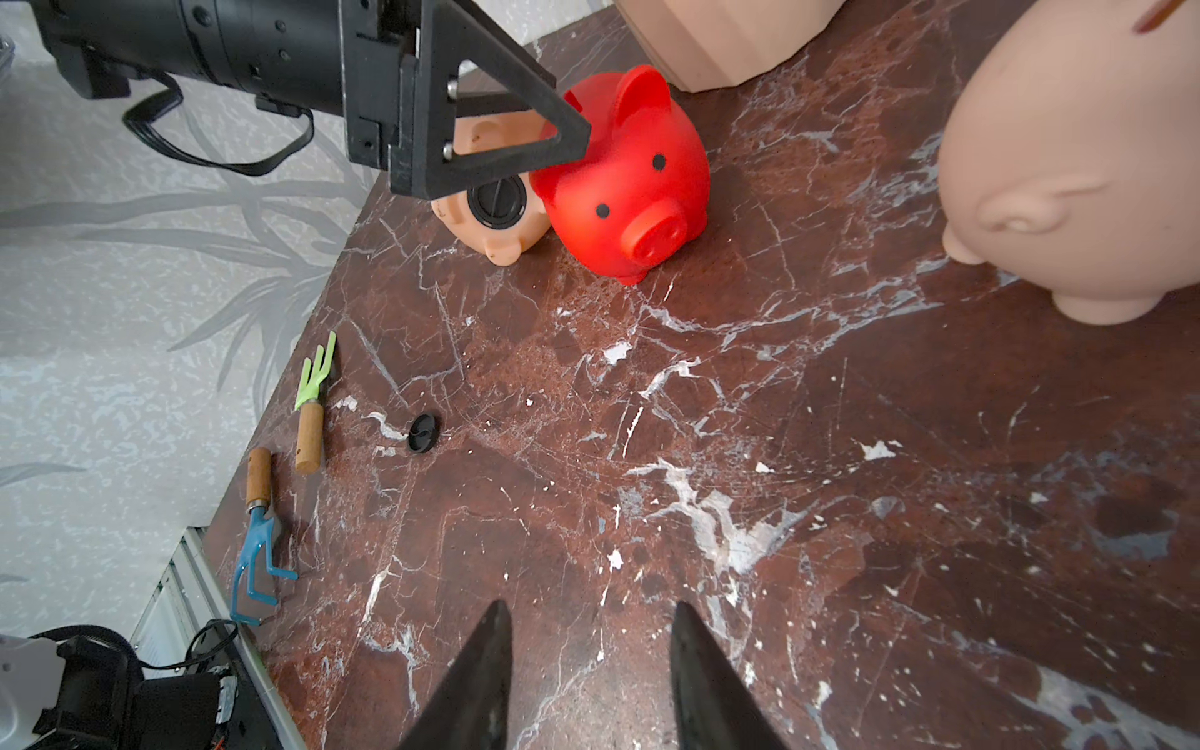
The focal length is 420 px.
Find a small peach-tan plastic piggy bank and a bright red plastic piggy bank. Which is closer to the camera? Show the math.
Small peach-tan plastic piggy bank: pixel (1069, 160), depth: about 12.3 cm
Bright red plastic piggy bank: pixel (627, 201), depth: about 22.7 cm
Comparison: 12.3 < 22.7
Closer: small peach-tan plastic piggy bank
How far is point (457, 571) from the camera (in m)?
0.30
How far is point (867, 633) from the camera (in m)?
0.17
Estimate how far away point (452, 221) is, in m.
0.33
